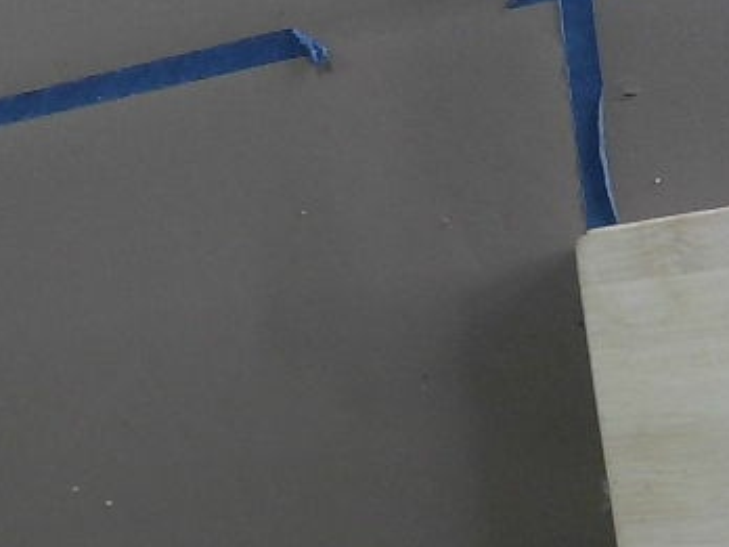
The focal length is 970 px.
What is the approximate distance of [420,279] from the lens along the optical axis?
0.292 metres

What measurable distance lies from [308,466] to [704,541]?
0.121 meters

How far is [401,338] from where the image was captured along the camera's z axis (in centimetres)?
29.3

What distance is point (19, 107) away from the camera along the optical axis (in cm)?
35.3

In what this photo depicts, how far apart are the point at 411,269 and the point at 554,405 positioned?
0.194 ft

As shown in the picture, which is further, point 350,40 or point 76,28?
point 76,28

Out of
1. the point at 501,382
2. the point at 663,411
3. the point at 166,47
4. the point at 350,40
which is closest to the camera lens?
the point at 663,411

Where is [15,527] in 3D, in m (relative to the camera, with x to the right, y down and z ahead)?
(-0.118, 0.086, 0.345)

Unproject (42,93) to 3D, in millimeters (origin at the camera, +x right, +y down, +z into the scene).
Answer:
(-112, -63, 350)

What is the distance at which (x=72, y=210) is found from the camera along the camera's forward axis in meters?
0.343

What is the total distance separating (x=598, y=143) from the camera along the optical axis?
27.2 centimetres

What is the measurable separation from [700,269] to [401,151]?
99 mm

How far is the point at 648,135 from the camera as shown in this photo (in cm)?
26.7

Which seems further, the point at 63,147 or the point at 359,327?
the point at 63,147

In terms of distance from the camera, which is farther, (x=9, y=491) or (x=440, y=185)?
(x=9, y=491)

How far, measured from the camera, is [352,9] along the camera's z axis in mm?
305

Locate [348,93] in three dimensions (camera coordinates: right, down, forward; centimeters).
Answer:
(-0.5, -5.7, 30.4)

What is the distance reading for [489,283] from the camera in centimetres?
28.3

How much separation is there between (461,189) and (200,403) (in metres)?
0.110

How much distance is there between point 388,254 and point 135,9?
4.99 inches

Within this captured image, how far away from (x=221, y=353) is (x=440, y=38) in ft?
0.399

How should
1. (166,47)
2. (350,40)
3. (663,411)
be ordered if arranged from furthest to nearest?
1. (166,47)
2. (350,40)
3. (663,411)

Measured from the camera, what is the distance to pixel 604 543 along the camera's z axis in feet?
0.873
